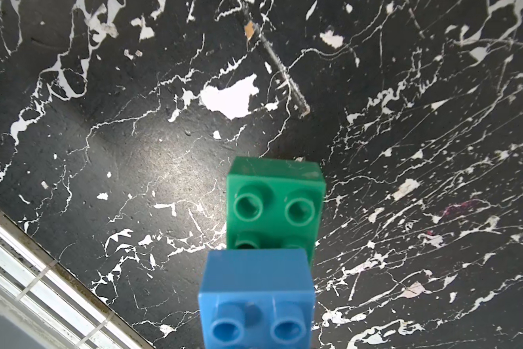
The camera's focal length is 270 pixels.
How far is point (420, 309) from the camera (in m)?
0.245
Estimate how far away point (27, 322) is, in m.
0.279
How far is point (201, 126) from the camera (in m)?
0.194
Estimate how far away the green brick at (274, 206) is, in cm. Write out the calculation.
True size: about 3.2 cm
Edge pixels: (227, 198), (321, 214)
Size in the image = sqrt((321 - 227)^2 + (214 - 198)^2) = 95 px
Distance = focal length * true size / size in the image = 270 * 3.2 / 95 = 9.1 cm
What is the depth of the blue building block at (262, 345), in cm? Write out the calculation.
True size: about 3.0 cm
Edge pixels: (205, 347), (309, 345)
Size in the image = sqrt((309 - 205)^2 + (347 - 345)^2) = 104 px
Distance = focal length * true size / size in the image = 270 * 3.0 / 104 = 7.8 cm
